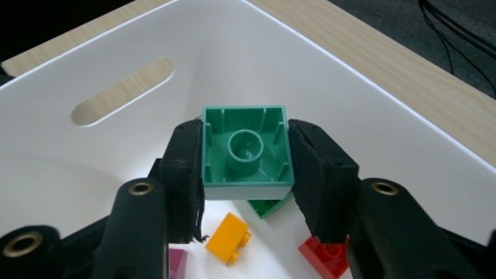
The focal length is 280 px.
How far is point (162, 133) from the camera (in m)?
0.267
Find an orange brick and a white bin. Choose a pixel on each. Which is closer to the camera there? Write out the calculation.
Orange brick: pixel (229, 236), depth ≈ 21.1 cm
White bin: pixel (25, 156), depth ≈ 17.3 cm
Depths: 17.3 < 21.1
Answer: white bin
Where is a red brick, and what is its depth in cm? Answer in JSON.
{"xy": [325, 254], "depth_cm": 20.5}
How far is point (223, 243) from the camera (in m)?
0.209
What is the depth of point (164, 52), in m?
0.204
